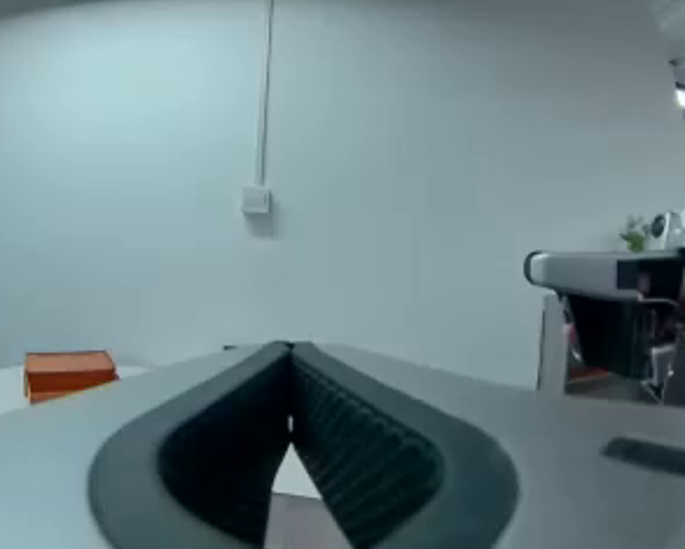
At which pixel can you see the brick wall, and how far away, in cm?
no brick wall visible
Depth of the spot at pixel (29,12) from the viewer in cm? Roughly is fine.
92
